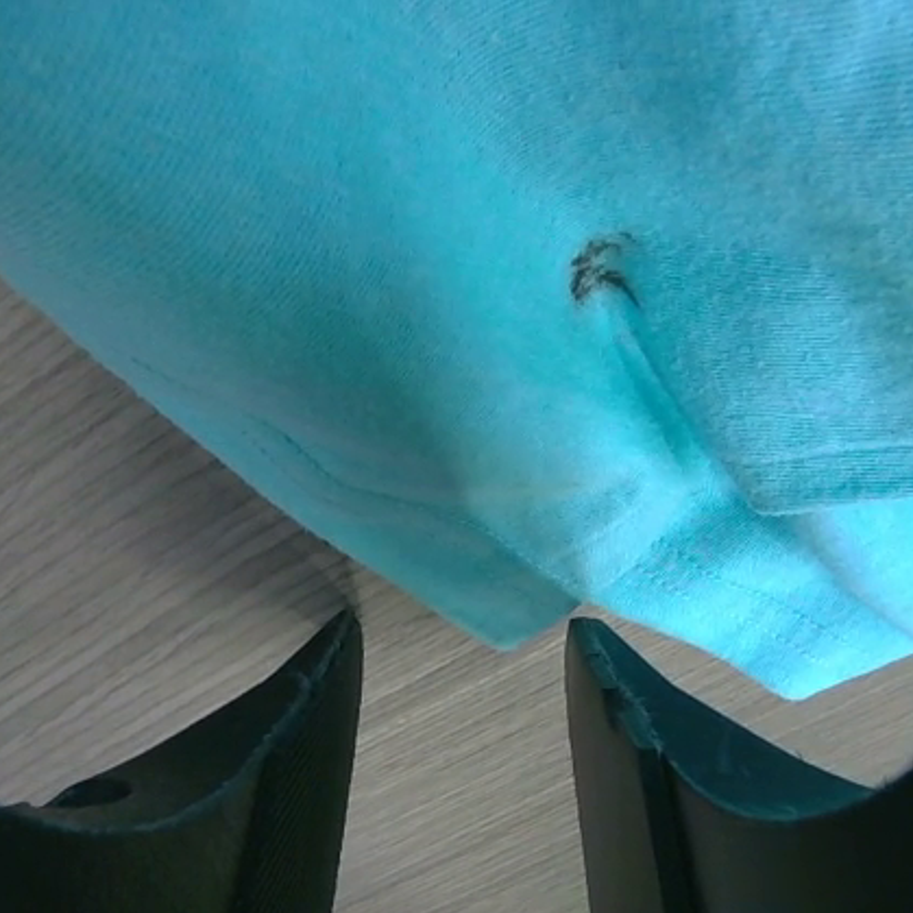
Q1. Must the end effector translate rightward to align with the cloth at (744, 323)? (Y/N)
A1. Y.

